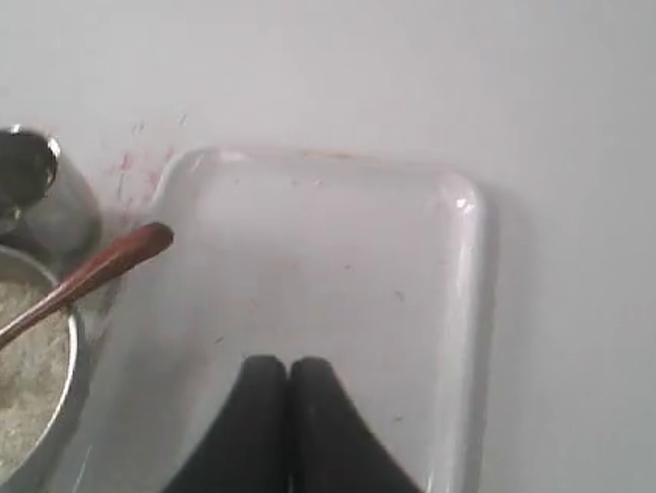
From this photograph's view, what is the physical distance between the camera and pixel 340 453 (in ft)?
0.28

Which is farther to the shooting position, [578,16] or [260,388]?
[578,16]

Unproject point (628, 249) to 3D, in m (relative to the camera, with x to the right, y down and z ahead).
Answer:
(0.172, 0.001, 0.451)

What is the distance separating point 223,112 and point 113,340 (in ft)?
0.60

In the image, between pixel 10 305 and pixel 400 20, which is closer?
pixel 10 305

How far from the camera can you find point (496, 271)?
0.45 meters

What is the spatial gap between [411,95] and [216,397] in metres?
0.25

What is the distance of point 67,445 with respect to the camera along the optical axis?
1.299 ft

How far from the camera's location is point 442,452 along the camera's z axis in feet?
1.28

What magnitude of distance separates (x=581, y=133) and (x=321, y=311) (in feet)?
0.69

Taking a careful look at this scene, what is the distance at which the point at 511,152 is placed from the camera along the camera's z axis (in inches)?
19.47

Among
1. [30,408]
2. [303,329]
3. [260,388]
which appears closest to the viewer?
[260,388]

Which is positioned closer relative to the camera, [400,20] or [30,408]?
[30,408]

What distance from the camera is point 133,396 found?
41.2 cm

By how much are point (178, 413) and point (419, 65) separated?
0.969 ft

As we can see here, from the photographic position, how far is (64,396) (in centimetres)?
36.4

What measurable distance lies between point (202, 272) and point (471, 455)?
18.1 cm

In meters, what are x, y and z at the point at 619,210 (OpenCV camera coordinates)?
(0.172, -0.022, 0.466)

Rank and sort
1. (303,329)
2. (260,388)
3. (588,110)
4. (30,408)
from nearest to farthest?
1. (260,388)
2. (30,408)
3. (303,329)
4. (588,110)

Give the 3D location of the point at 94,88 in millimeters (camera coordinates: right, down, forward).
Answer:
(-171, -116, 547)

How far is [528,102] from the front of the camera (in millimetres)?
518

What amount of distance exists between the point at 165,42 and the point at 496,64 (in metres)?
0.24

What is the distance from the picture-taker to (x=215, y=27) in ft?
1.89
